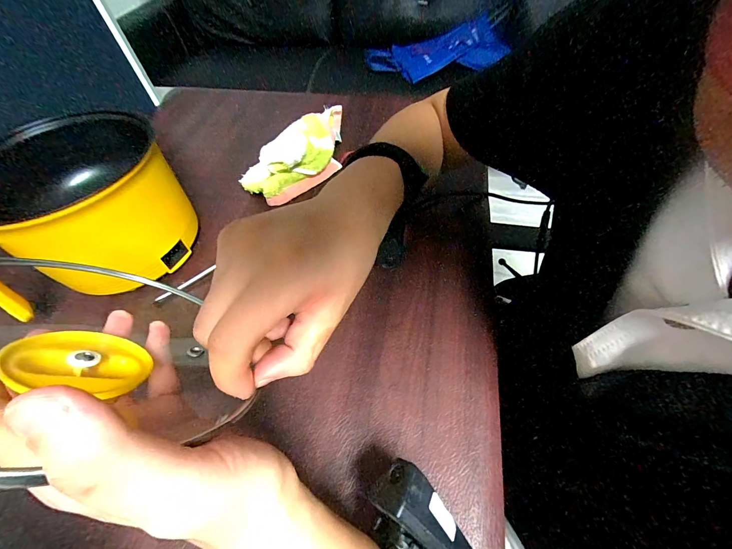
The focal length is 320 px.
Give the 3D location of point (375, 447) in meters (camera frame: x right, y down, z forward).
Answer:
(0.007, 0.137, 0.254)

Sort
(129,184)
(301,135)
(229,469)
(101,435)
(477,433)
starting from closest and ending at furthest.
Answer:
(101,435) < (229,469) < (477,433) < (129,184) < (301,135)

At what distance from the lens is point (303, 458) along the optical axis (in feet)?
0.827

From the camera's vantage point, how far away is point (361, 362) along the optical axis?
11.61 inches

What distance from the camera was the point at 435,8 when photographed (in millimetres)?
465

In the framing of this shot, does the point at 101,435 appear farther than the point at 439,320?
No

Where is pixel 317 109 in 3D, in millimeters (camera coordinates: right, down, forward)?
(-98, -338, 655)

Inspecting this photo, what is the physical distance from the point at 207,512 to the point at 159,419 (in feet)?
0.274

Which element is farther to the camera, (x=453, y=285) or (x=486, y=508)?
(x=453, y=285)

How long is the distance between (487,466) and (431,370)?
0.266 feet

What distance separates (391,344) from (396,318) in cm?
2.8

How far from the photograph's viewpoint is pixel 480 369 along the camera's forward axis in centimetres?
28.5

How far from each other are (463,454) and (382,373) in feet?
0.291

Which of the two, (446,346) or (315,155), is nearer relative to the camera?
(446,346)

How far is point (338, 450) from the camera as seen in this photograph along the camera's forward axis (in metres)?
0.254

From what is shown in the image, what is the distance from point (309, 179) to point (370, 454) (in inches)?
13.52

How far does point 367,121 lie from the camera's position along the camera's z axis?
0.589 m

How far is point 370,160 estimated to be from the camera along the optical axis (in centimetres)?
24.5

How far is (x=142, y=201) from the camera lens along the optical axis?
0.995 feet

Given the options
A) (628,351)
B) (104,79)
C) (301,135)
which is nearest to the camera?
(628,351)

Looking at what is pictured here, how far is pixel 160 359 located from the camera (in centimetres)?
18.9

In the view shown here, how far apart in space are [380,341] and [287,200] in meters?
0.237

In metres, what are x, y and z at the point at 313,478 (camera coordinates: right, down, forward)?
(-0.039, 0.155, 0.243)
